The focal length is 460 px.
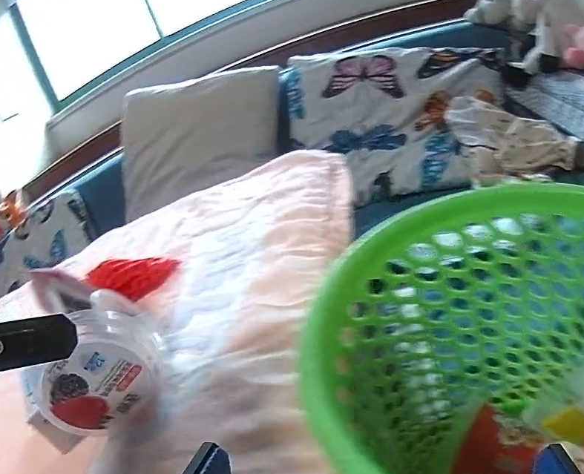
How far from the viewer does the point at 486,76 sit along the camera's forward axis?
1130 mm

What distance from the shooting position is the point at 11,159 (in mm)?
1746

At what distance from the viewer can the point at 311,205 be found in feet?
1.499

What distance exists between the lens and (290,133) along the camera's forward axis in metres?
1.300

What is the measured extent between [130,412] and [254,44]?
6.300 feet

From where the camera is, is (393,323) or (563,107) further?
(563,107)

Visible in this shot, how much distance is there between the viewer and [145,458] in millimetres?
251

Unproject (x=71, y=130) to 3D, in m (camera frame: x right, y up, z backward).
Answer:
(-1.122, 0.573, -2.090)

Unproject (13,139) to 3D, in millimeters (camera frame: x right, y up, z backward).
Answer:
(-1287, 501, -1793)

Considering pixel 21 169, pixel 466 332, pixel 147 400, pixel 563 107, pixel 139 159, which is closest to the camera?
pixel 147 400

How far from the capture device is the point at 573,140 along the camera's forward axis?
87.4cm

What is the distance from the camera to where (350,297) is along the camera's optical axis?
0.283 m

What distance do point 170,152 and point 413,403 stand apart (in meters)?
1.141

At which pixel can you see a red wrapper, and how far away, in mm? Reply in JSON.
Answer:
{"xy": [490, 451], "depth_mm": 309}

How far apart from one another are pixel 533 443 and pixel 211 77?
126.1cm

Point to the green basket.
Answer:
(356, 414)

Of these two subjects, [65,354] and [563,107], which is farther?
[563,107]

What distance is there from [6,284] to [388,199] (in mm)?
1373

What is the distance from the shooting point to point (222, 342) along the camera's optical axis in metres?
0.318
